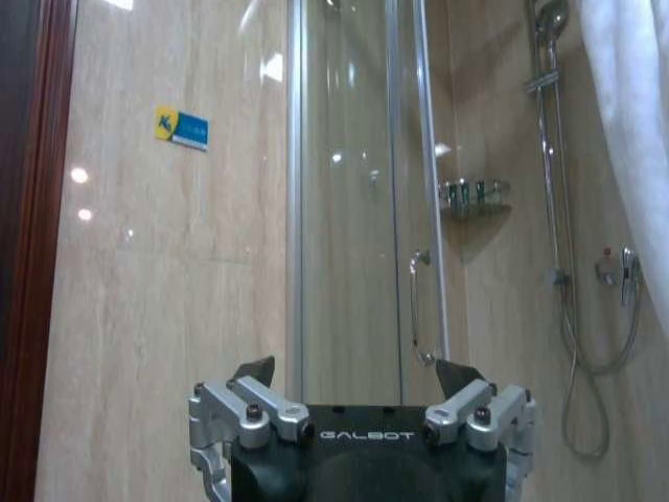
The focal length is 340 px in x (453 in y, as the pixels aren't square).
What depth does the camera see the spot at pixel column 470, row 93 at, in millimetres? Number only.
1472
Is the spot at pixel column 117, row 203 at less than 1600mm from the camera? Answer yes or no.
yes
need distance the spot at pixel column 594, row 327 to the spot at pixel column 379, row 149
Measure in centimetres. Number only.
87.1
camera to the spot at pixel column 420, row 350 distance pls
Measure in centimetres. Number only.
59.6
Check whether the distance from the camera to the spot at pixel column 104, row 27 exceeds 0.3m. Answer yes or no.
yes
